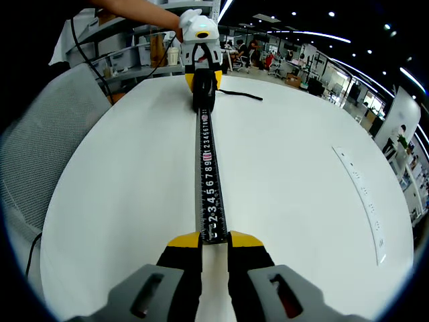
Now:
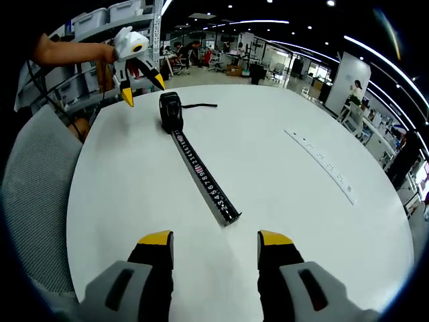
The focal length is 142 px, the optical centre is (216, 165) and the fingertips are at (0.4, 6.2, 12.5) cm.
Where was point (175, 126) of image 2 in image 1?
[204, 105]
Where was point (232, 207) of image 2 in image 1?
[223, 222]
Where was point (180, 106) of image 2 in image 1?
[216, 84]
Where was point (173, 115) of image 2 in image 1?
[203, 90]
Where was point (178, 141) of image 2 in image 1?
[201, 120]
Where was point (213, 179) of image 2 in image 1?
[218, 174]
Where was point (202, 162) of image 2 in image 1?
[215, 149]
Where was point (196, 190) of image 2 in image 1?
[192, 180]
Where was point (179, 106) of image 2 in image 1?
[213, 83]
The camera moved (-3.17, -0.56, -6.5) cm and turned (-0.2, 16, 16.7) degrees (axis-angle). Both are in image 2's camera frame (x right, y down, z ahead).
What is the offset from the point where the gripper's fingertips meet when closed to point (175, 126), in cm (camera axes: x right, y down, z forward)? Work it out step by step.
In image 1: (204, 105)
Lens distortion: small
Without the rotation = (204, 105) rotated by (0.2, -16, -16.7) degrees = (144, 112)
Disparity in x = 144 − 175 = -31 px
Pixels from centre = 144 − 216 = -72 px
Depth = (focal length × move right − pixels from centre × move ahead) ÷ disparity = (142 × (-3.17) − (-72) × (-6.5)) ÷ (-31) = (-450.14 − 468) ÷ (-31) = -918.14 ÷ (-31) = 29.6 cm
Right of the camera ≈ -9.1 cm
Down from the camera ≈ -8.7 cm
Offset = (right, down, depth) − fingertips = (-9.1, -8.7, 29.6) − (0.4, 6.2, 12.5) = (-9.5, -14.9, 17.1) cm
Would the fingertips close on that exact spot? no
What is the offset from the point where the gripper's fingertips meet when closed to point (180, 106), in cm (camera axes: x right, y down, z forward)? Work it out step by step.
In image 1: (216, 84)
Lens distortion: significant, but it mostly cancels in the depth
Without the rotation = (216, 84) rotated by (0.2, -16, -16.7) degrees = (150, 88)
Disparity in x = 150 − 180 = -30 px
Pixels from centre = 150 − 216 = -66 px
Depth = (focal length × move right − pixels from centre × move ahead) ÷ disparity = (142 × (-3.17) − (-66) × (-6.5)) ÷ (-30) = (-450.14 − 429) ÷ (-30) = -879.14 ÷ (-30) = 29.3 cm
Right of the camera ≈ -8.1 cm
Down from the camera ≈ -13.4 cm
Offset = (right, down, depth) − fingertips = (-8.1, -13.4, 29.3) − (0.4, 6.2, 12.5) = (-8.5, -19.6, 16.8) cm
Would the fingertips close on that exact spot? no
